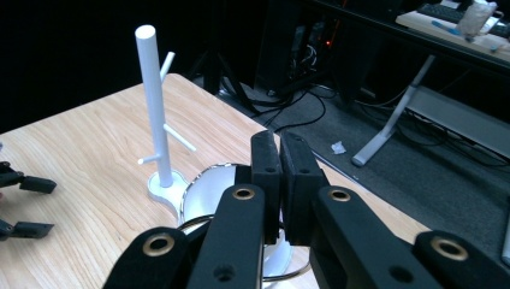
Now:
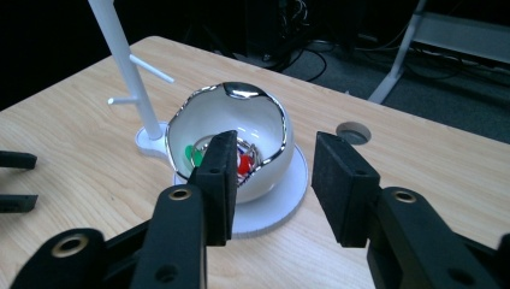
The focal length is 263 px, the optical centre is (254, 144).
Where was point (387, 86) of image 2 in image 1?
[378, 143]
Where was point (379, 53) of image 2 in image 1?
[375, 110]
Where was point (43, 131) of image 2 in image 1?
[63, 155]
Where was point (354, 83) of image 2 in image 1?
[347, 134]
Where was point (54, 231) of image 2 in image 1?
[64, 261]
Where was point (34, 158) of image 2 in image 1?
[54, 185]
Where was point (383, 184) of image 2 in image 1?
hidden
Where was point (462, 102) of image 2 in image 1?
[442, 172]
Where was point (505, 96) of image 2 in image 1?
[480, 174]
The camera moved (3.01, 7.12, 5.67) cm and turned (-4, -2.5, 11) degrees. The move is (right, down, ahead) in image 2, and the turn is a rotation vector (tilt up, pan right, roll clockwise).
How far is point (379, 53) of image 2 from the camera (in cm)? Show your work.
In image 1: (375, 110)
Lens distortion: small
Without the rotation = (375, 110) rotated by (4, 2.5, -11) degrees = (380, 66)
Disparity in y = 66 - 53 = 13 px
Pixels from centre = 66 - 144 = -78 px
Depth = (focal length * move down - pixels from centre * move ahead) / disparity = (263 * 7.12 - (-78) * 5.67) / 13 = (1872.56 - (-442.26)) / 13 = 2314.82 / 13 = 178.1 cm
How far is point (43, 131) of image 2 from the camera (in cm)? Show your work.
In image 1: (63, 155)
Lens distortion: small
Without the rotation = (63, 155) rotated by (4, 2.5, -11) degrees = (84, 171)
Disparity in x = 84 - 43 = 41 px
Pixels from centre = 84 - 254 = -170 px
Depth = (focal length * move right - pixels from centre * move ahead) / disparity = (263 * 3.01 - (-170) * 5.67) / 41 = (791.63 - (-963.9)) / 41 = 1755.53 / 41 = 42.8 cm
